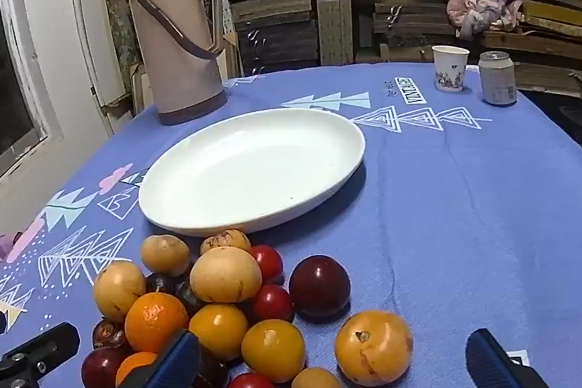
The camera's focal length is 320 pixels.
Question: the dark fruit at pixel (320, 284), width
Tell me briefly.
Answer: 3.9 centimeters or so.

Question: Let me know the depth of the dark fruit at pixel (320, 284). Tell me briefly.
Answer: 20.0 centimeters or so.

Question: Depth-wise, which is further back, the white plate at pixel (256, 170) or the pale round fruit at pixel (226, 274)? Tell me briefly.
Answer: the white plate

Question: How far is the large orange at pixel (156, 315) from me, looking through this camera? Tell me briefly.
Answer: Somewhere near 18.0 centimeters.

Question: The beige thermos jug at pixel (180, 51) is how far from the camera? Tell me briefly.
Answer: Around 48.7 centimeters.

